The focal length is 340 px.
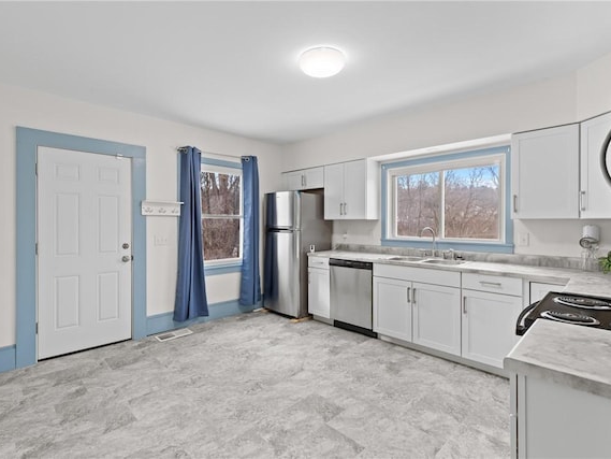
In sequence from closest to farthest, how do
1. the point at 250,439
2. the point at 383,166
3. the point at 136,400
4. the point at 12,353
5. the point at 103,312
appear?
1. the point at 250,439
2. the point at 136,400
3. the point at 12,353
4. the point at 103,312
5. the point at 383,166

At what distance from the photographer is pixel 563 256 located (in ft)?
9.94

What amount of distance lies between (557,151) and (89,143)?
14.0 ft

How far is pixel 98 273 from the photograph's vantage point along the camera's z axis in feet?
11.3

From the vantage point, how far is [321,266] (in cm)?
436

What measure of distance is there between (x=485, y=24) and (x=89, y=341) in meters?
4.28

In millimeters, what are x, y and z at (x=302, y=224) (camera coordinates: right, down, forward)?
(-48, -72, 4532)

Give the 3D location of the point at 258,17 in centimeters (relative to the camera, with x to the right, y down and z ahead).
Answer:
(-28, -126, 203)

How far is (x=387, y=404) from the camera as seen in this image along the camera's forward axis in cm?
241

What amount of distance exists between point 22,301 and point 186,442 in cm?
217

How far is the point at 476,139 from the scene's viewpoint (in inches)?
133

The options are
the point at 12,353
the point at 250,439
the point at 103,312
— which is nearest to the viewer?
the point at 250,439

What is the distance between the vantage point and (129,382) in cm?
273

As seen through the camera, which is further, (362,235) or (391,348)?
(362,235)

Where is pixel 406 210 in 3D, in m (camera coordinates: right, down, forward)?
(1.26, -0.24, 4.31)

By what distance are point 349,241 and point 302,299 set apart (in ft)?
3.40

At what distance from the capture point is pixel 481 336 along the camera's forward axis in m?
2.95

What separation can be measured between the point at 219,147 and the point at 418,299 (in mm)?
3077

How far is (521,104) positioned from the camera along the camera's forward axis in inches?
122

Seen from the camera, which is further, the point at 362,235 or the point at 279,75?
the point at 362,235

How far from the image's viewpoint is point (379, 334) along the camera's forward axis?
3736 mm

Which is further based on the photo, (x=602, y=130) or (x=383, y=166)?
(x=383, y=166)

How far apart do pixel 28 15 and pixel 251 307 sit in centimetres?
386
